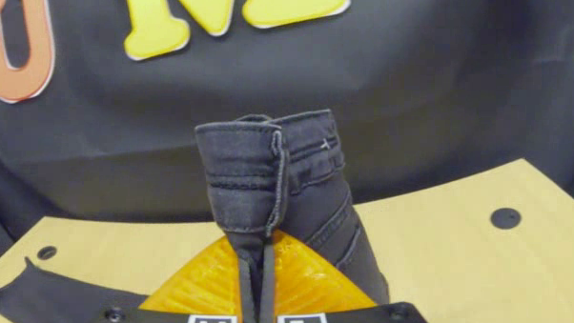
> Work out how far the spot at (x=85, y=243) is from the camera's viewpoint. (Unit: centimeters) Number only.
53
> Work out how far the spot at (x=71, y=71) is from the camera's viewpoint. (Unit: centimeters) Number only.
41
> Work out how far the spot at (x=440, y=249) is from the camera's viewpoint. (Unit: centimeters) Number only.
37
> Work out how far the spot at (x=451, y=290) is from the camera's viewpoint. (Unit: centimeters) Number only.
31
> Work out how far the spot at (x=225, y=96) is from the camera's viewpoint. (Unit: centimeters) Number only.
42
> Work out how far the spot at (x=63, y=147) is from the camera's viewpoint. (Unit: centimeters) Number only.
49
